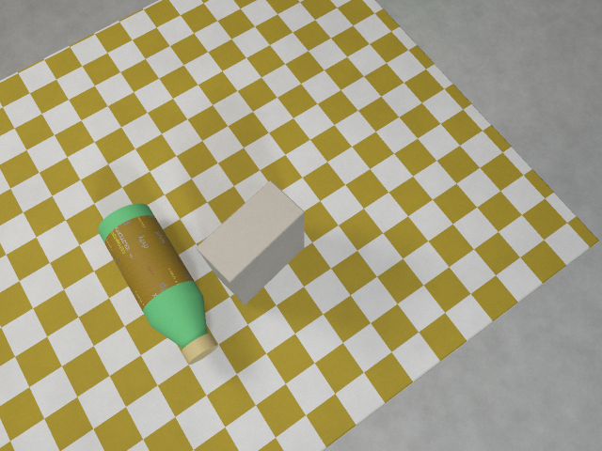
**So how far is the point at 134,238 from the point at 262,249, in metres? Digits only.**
0.136

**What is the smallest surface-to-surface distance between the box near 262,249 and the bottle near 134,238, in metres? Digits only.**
0.020

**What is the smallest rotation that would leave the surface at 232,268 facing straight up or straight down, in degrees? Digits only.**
0

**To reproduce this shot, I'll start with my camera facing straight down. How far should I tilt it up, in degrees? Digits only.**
19

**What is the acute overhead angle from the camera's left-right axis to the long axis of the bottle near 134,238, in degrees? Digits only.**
56

